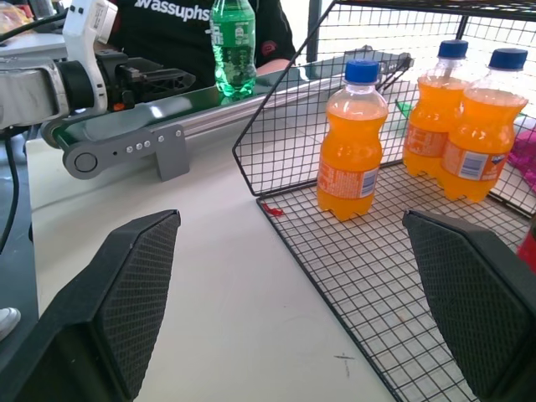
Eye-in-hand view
the bottle at (350, 151) span across - 2.1 inches
length estimate for the bottle at (350, 151) - 6.3 inches
